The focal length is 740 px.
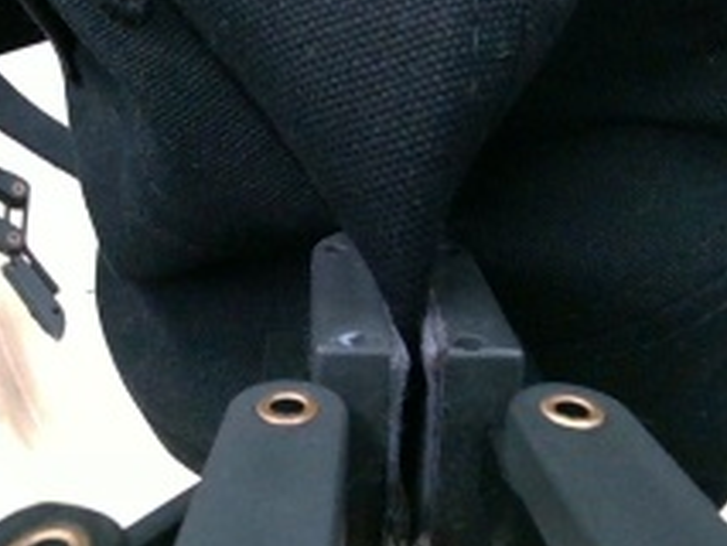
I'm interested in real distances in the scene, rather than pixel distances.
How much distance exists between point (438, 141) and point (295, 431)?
0.104ft

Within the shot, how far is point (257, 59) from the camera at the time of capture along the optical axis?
7.7 centimetres

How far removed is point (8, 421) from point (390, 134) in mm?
373

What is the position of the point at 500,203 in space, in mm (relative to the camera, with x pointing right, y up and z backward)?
(19, 10, -105)

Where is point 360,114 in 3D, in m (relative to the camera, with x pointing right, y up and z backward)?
(0.000, 0.016, -0.075)

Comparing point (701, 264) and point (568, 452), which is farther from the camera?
point (701, 264)

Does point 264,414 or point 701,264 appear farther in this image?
point 701,264

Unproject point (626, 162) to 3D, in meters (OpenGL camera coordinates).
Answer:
(0.035, 0.015, -0.101)

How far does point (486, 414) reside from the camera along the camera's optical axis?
78 mm

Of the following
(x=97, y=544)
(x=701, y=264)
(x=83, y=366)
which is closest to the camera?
(x=97, y=544)

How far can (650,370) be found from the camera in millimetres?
114

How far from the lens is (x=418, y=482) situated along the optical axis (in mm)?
87

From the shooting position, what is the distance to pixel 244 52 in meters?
0.078

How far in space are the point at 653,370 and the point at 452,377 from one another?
0.168 feet

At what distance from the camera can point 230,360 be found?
0.124 meters

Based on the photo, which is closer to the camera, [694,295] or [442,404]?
[442,404]

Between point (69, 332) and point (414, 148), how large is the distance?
390 mm

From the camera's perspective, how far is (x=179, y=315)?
131 millimetres

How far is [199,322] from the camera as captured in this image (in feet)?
0.417

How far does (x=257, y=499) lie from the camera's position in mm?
58

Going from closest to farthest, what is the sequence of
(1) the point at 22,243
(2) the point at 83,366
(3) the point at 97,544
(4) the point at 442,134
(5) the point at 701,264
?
1. (3) the point at 97,544
2. (4) the point at 442,134
3. (5) the point at 701,264
4. (1) the point at 22,243
5. (2) the point at 83,366

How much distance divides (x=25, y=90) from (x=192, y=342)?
0.540m

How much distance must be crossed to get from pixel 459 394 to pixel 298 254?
41 millimetres
